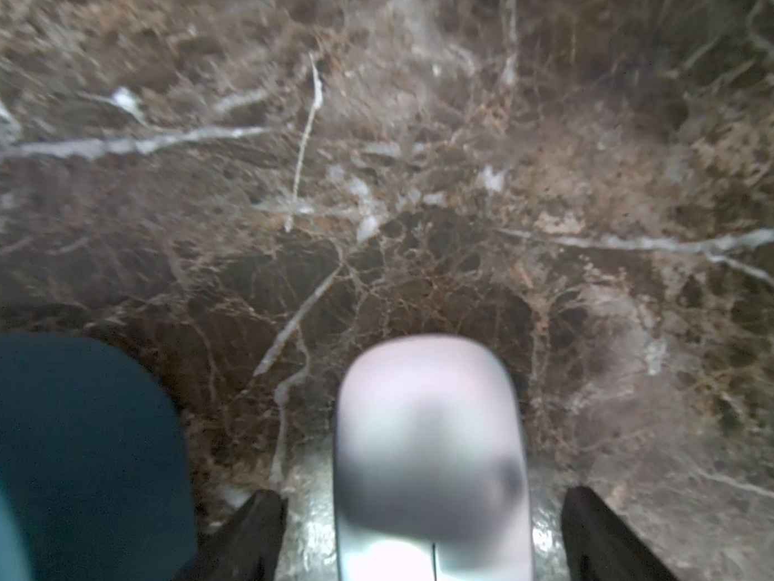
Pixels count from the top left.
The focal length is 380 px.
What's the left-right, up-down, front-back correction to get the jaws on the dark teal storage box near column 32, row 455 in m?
0.074 left, 0.031 up, 0.012 back
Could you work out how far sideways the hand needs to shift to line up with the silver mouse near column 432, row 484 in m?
0.004 right
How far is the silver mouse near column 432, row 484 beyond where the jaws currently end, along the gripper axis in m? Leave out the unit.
0.009
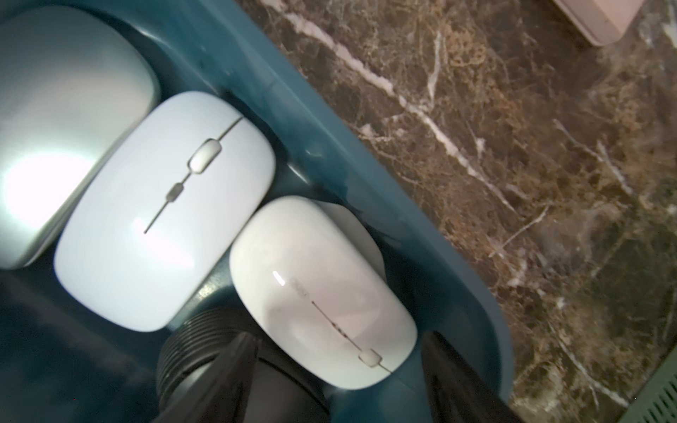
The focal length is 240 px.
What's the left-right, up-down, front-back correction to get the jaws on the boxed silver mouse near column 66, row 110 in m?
0.108 left, 0.080 up, 0.037 forward
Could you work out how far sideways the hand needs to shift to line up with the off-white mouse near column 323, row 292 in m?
0.006 left
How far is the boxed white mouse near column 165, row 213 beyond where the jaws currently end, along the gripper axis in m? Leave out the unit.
0.026
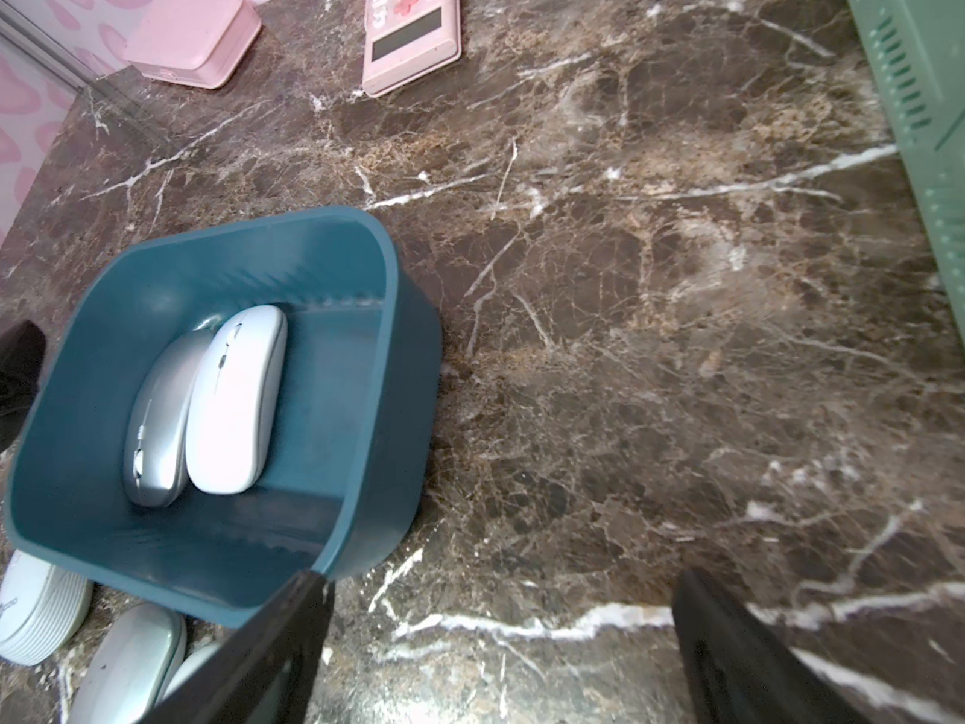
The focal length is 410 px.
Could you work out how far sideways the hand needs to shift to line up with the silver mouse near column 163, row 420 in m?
0.211 left
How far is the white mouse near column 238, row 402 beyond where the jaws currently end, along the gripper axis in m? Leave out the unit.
0.139
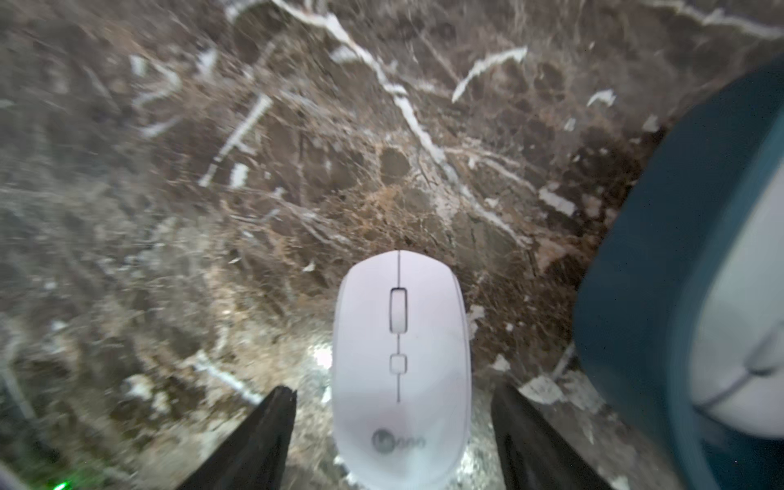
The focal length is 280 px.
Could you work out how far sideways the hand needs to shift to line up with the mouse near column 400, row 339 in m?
0.004 right
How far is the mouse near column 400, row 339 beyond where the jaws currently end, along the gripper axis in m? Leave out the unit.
0.018
